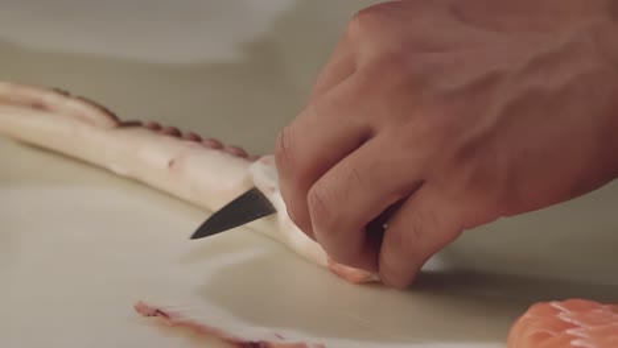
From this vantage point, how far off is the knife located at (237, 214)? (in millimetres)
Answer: Approx. 803 mm
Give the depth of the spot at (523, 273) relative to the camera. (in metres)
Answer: Approx. 0.769 m
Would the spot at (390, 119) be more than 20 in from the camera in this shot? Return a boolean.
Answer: True
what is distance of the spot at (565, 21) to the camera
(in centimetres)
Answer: Approx. 70.1 cm
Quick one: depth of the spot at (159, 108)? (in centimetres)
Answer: Approx. 104.5 cm
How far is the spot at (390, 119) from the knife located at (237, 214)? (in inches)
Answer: Approx. 5.6 in
